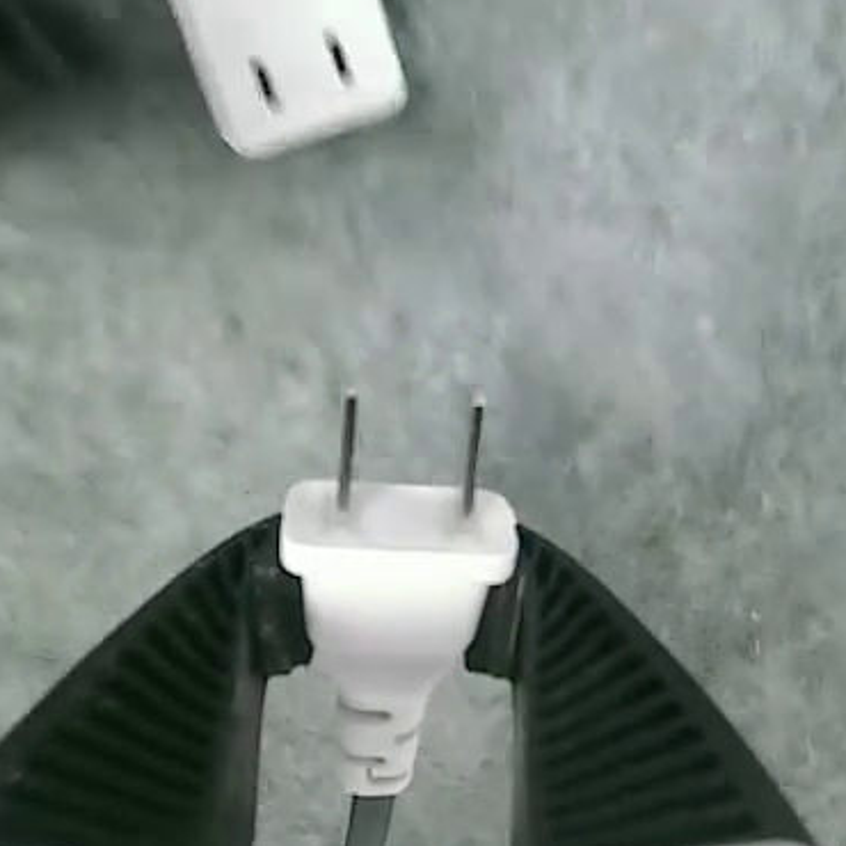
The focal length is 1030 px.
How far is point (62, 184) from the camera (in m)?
0.175
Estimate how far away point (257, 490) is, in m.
0.198
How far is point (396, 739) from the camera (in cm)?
13.5
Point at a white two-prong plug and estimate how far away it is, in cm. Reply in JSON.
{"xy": [398, 565], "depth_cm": 12.0}
